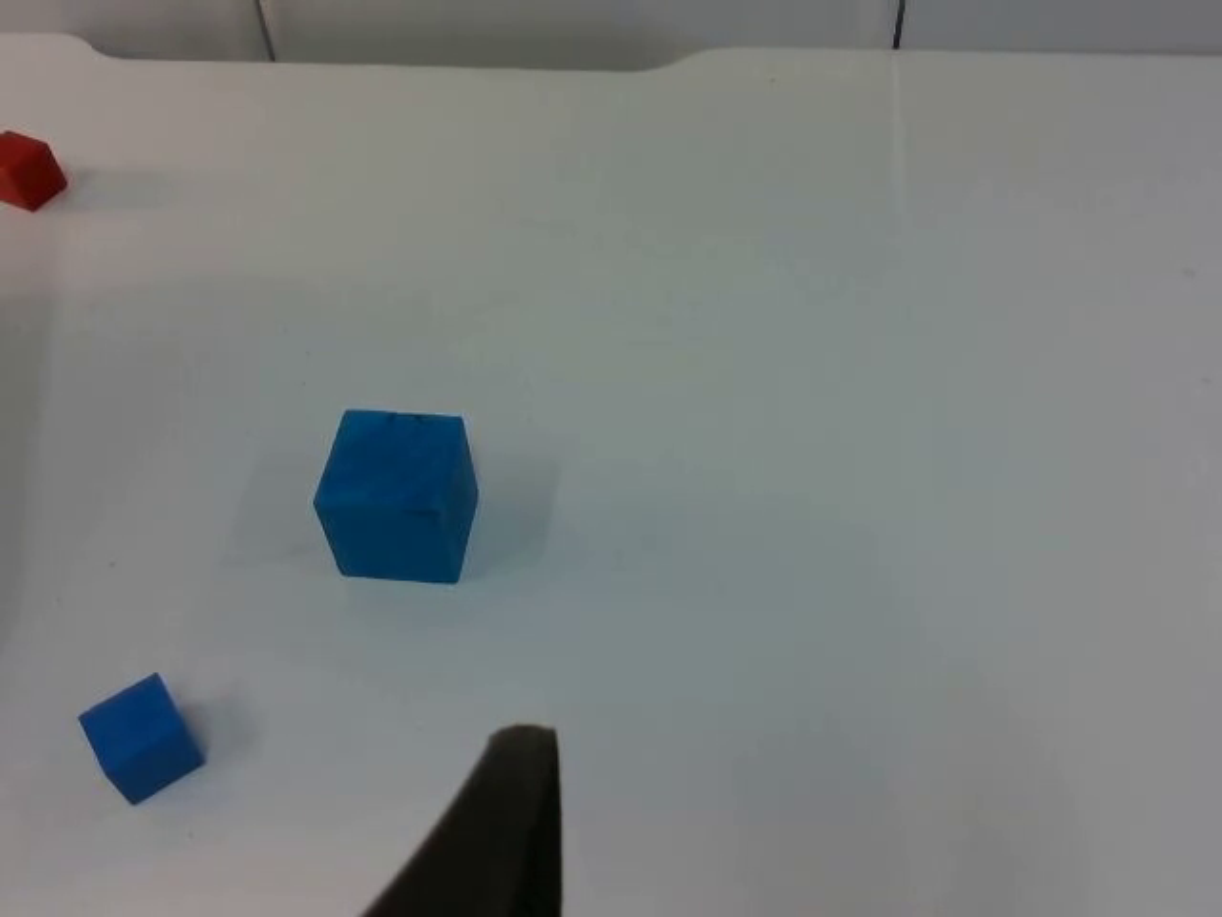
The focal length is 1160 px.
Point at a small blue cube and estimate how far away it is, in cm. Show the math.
Pixel: (138, 734)
Opposite edges: (115, 694), (167, 785)
Size in the image = √((167 - 115)² + (785 - 694)²) = 105 px
Real size ≈ 3.7 cm
Depth = focal length · real size / size in the image = 1160 · 3.7 / 105 = 40.9 cm
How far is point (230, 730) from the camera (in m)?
0.43
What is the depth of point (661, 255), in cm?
60.0
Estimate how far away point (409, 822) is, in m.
0.41
